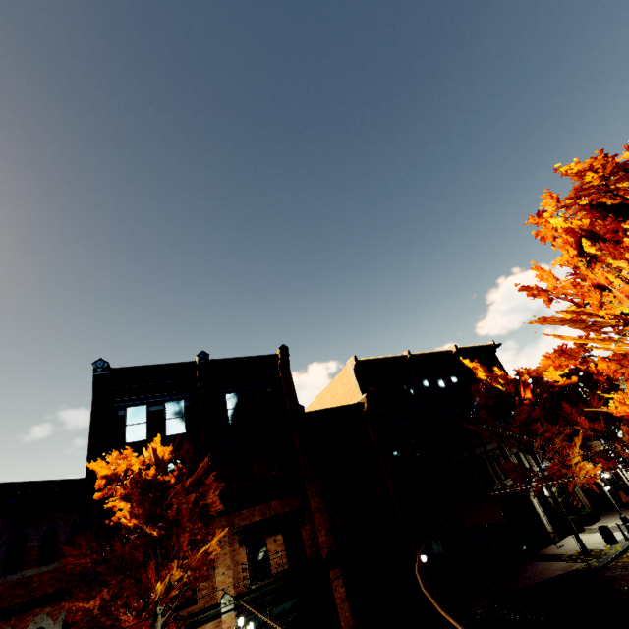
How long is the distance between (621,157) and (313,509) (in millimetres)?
21362

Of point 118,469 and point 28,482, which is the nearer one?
point 118,469

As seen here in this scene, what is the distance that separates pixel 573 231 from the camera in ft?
24.3

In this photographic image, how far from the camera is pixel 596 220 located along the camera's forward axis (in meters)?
13.8

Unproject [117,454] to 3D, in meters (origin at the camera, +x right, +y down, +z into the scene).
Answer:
(-8.25, 5.87, 13.17)

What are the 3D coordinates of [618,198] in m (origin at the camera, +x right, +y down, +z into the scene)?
(12.95, -4.96, 13.39)

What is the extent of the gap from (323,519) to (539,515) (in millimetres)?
15669

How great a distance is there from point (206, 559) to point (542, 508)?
22.3 metres

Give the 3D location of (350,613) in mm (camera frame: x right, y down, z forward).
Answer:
(1629, 13590, 14281)

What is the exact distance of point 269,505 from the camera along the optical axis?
1591 cm

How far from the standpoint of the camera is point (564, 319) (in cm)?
794

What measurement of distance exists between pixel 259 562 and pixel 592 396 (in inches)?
1008

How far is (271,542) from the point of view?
15070 mm

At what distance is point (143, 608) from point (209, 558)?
98.4 inches

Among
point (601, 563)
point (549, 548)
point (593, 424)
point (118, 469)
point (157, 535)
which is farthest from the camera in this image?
point (593, 424)

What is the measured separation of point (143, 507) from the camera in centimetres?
1070

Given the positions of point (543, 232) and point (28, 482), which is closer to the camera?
point (28, 482)

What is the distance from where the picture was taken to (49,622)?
10.4m

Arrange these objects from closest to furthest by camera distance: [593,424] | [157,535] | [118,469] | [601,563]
[118,469] < [157,535] < [601,563] < [593,424]

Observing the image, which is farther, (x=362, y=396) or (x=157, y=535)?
(x=362, y=396)

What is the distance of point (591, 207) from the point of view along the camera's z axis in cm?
1376

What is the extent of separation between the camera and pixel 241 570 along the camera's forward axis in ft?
46.2

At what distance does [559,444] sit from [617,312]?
1506 cm
